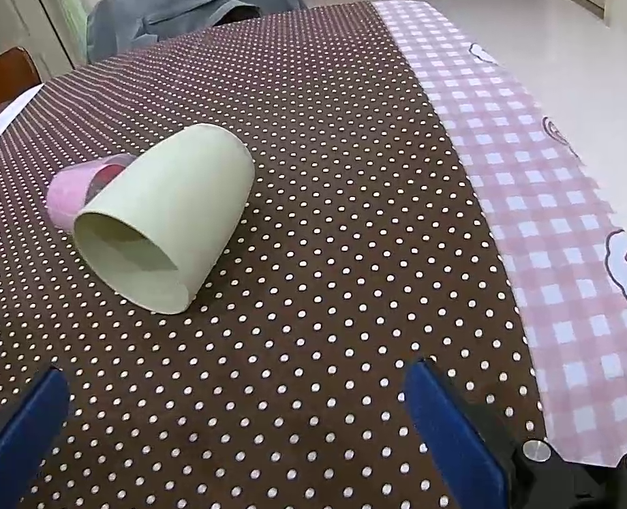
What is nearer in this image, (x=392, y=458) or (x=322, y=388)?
(x=392, y=458)

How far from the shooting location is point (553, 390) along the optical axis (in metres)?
0.169

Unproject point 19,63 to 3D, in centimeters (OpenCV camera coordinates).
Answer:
(-66.0, -45.3, 72.3)

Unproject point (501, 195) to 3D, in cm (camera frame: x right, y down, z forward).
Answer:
(12.5, -3.7, 25.5)

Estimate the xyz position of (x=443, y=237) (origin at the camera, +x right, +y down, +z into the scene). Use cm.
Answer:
(7.6, -1.0, 23.8)

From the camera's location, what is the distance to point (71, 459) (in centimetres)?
17.4

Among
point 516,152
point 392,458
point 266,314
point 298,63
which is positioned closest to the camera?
point 392,458

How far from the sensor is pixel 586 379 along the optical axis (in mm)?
168

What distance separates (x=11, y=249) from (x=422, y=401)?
35.4 centimetres

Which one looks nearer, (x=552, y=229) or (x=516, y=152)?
(x=552, y=229)

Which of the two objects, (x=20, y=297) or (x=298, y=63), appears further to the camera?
(x=298, y=63)

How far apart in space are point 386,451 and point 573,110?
6.203 feet

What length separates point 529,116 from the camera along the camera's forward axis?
1.013 ft

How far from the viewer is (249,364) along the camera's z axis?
20.4 centimetres

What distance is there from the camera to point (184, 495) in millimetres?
161

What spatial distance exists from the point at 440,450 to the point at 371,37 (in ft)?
1.552

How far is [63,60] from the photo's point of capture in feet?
6.302

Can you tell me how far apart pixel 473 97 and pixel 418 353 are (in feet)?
0.826

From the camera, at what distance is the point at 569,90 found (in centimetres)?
161.1

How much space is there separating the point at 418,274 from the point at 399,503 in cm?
11.9

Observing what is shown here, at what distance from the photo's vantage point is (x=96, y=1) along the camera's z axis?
1.770 meters

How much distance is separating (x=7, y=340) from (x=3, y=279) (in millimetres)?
72

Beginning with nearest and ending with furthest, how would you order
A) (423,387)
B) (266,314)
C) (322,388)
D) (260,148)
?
(423,387), (322,388), (266,314), (260,148)
